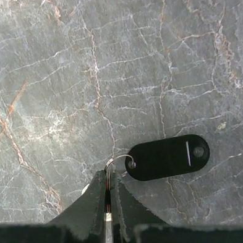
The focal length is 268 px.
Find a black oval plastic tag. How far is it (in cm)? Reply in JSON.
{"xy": [167, 157], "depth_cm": 15.4}
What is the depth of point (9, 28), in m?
0.14
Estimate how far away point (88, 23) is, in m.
0.14
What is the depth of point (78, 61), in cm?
14.5
